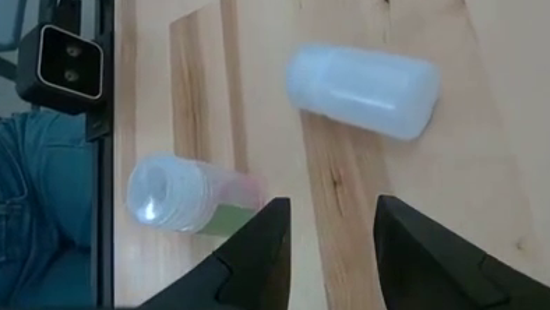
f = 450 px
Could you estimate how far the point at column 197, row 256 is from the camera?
Around 24.9 centimeters.
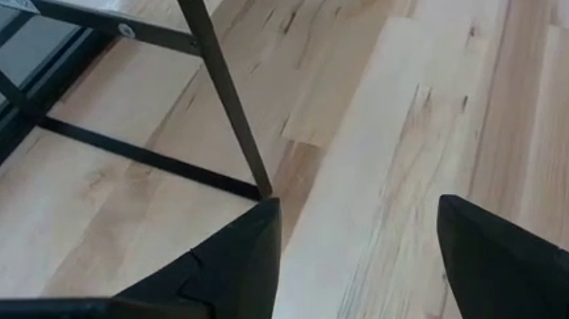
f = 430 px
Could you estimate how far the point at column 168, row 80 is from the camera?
Around 35.7 centimeters.
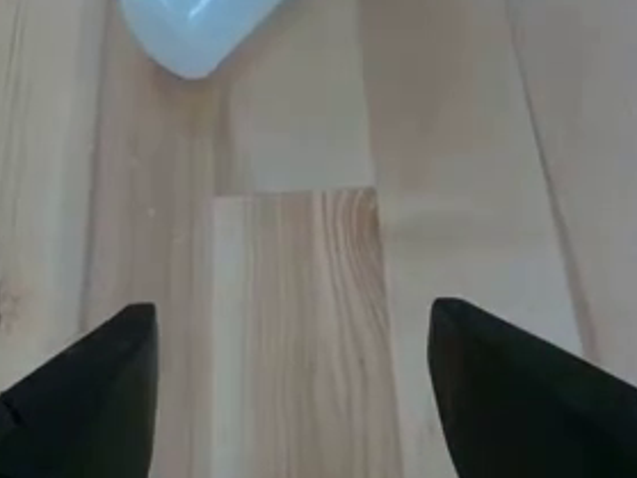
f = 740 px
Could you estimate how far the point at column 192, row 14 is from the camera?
Around 19.6 centimeters.
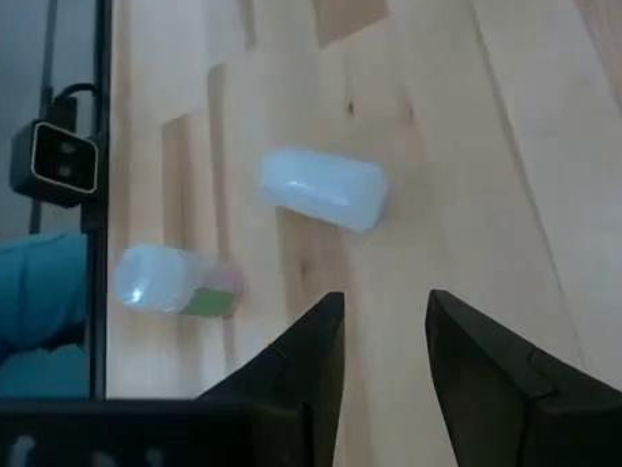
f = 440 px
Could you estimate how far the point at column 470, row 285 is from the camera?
Around 19.4 centimeters.
